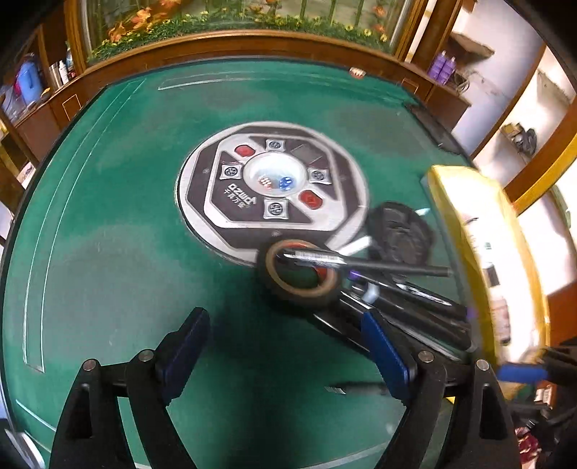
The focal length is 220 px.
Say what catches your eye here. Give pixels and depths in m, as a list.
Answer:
- tape roll (301, 272): 0.146 m

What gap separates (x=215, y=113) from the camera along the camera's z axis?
9.99 inches

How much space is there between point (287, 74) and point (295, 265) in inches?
16.30

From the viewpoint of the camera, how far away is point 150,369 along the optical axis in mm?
62

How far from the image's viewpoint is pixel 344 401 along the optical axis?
0.13 m

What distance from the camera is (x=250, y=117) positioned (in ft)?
0.84

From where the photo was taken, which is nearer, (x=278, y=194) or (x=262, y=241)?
(x=262, y=241)

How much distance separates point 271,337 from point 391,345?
9.2cm

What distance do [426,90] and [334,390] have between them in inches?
59.79

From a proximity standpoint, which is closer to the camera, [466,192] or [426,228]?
[426,228]

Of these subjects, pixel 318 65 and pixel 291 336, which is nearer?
pixel 291 336

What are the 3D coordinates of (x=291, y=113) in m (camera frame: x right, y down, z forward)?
(0.010, -0.191, 0.271)

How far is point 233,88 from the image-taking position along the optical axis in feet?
0.96

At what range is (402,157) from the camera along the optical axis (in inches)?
10.49

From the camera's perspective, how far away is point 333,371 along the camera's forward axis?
0.14 m

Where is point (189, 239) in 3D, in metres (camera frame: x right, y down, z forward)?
(-0.079, -0.009, 0.172)

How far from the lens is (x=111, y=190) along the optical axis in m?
0.18

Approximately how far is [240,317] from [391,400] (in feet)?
0.46
